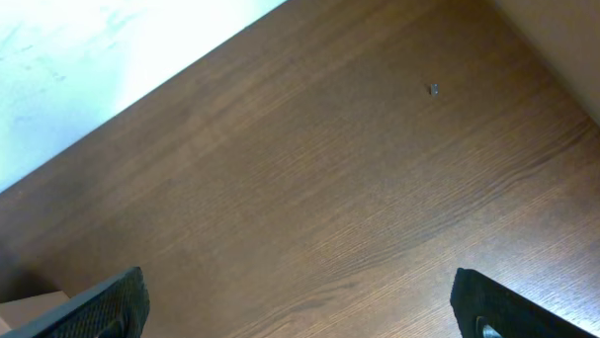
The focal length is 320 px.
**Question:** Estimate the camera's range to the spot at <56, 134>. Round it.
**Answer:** Maybe 20 in.

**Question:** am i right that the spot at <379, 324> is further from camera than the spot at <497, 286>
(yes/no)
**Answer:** yes

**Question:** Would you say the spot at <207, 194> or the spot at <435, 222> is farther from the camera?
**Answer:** Farther: the spot at <207, 194>

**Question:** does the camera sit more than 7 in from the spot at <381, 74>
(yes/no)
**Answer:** yes

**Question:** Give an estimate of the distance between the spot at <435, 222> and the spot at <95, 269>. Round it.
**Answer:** Roughly 20 in in a straight line.

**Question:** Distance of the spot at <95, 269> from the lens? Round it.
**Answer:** Approximately 20 in.

